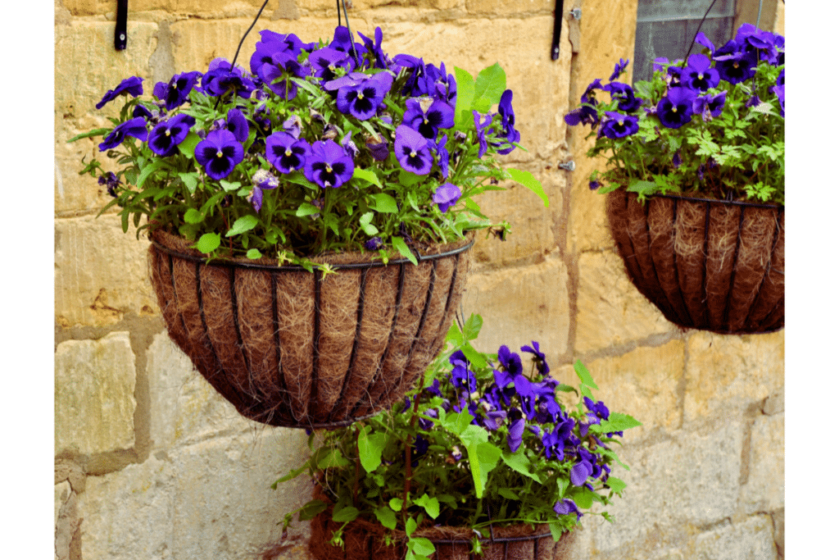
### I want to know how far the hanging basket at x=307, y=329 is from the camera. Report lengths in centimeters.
131.2

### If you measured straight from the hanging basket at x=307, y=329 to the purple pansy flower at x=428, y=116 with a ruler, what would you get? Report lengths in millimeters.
266

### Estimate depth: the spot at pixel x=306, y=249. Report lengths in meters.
1.339

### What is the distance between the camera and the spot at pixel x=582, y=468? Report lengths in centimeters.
170.4

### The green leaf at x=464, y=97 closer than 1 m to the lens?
no

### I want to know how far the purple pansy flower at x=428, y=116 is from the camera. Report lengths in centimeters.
131.8

